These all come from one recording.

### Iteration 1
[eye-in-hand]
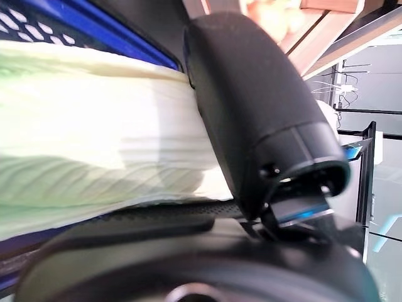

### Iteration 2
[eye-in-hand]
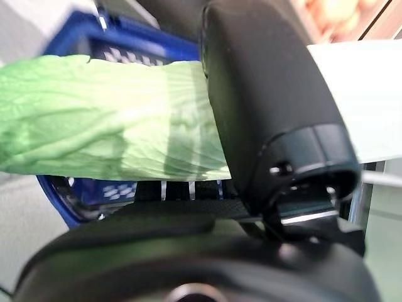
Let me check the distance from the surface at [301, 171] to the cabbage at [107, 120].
3.5 inches.
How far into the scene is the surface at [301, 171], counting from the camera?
1.9 inches.
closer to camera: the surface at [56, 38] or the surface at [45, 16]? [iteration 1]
The surface at [45, 16].
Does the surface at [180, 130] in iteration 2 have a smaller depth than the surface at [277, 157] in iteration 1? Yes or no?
No.
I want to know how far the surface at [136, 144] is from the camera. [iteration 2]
3.8 inches.
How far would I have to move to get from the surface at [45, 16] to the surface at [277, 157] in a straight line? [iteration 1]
10.9 inches.
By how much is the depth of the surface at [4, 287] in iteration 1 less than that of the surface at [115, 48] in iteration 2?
4.7 inches.
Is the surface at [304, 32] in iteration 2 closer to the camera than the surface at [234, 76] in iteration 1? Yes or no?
No.
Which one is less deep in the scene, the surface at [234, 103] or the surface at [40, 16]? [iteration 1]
The surface at [234, 103].
